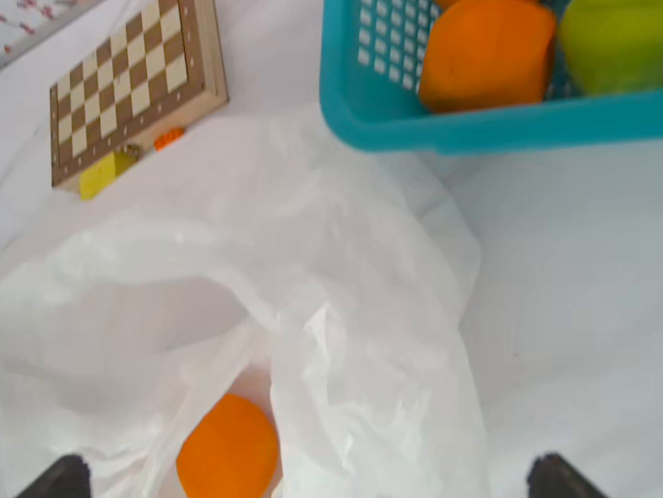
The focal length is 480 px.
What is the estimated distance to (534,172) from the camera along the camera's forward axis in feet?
0.948

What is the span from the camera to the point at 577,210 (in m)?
0.275

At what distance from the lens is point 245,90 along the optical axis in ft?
1.356

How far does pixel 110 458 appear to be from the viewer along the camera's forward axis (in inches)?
11.67

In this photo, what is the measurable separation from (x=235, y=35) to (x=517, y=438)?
372 mm

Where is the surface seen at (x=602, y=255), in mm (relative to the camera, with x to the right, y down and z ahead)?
(145, 2, 268)

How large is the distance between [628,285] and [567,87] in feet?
0.349

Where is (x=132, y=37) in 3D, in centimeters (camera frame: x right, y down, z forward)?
(-20.1, -20.0, 45.6)

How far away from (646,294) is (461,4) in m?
0.170

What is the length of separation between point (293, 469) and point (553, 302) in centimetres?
16.5

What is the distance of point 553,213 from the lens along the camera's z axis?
0.282 meters

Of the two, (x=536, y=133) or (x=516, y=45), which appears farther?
(x=516, y=45)

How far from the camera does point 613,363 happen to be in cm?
26.3

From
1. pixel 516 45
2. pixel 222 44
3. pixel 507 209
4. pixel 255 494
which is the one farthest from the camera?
pixel 222 44

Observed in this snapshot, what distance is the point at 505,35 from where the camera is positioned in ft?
0.780

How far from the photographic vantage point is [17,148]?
0.622 m

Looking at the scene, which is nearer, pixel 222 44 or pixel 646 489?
pixel 646 489

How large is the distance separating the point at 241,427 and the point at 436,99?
240mm

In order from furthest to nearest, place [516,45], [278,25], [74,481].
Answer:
[278,25]
[516,45]
[74,481]

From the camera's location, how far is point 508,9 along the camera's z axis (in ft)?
0.778

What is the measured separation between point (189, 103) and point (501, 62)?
27.4 cm

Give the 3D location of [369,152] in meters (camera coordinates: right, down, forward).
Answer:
(0.018, -0.044, 0.230)

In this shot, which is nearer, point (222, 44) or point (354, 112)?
point (354, 112)
